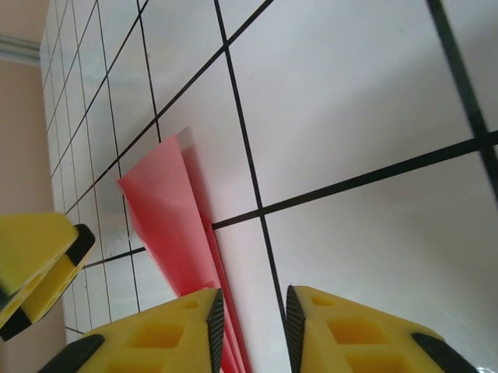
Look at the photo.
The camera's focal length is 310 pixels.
Relative to the end effector, the plane near (x=167, y=224) falls on the left.
The fingertips would draw level with the plane near (x=167, y=224) after a forward move of 12.4 cm.
